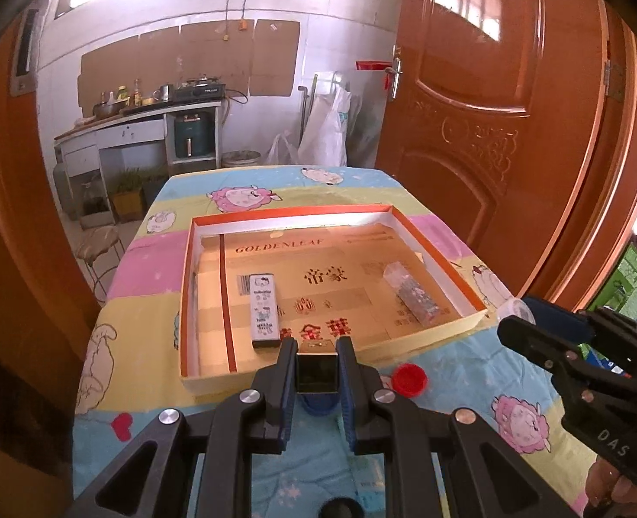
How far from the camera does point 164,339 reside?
20.8cm

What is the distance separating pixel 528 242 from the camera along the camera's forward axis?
0.489 meters

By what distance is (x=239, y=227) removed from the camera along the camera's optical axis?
1.148 feet

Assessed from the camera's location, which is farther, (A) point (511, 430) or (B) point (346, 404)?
(A) point (511, 430)

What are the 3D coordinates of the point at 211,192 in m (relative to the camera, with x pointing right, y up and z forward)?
(-0.203, 0.129, 0.467)

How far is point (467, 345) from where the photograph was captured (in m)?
0.241

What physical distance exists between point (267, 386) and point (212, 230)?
11.62 inches

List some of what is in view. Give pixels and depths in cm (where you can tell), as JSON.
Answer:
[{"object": "white patterned box", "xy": [263, 309], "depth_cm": 23.7}, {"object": "shallow orange-rimmed cardboard tray", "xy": [433, 242]}, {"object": "clear patterned tube", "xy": [416, 296]}, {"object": "small dark square box", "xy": [316, 369], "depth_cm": 10.7}, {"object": "blue cap", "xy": [319, 405], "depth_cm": 17.7}, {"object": "orange door", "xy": [494, 104], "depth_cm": 49.6}]

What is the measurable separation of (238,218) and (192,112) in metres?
1.486

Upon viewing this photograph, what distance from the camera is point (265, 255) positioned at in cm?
31.6

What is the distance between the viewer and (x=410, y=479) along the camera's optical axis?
4.3 centimetres

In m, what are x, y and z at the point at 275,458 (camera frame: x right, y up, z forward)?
(-0.030, -0.139, 0.146)

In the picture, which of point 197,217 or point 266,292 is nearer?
point 266,292

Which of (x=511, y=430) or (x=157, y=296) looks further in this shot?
(x=157, y=296)

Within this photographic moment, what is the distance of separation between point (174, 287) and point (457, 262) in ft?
1.268

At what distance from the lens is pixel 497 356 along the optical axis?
0.757ft

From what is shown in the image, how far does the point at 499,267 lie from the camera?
589 millimetres

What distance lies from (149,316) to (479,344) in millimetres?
350
